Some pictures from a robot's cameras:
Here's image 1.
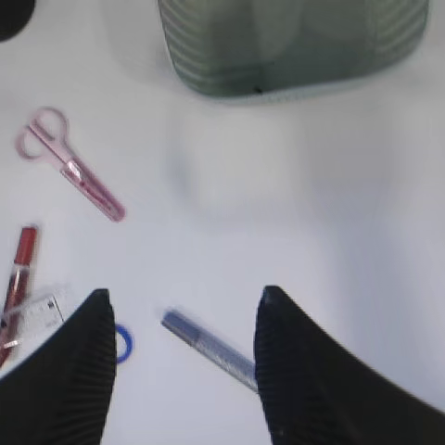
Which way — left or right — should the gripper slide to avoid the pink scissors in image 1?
right
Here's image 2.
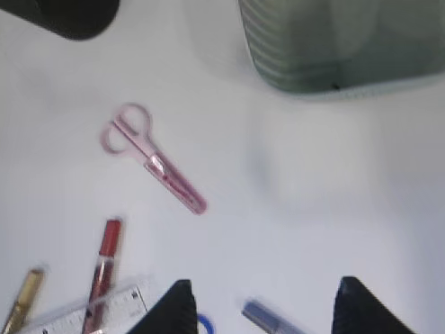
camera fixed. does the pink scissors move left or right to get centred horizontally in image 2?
right
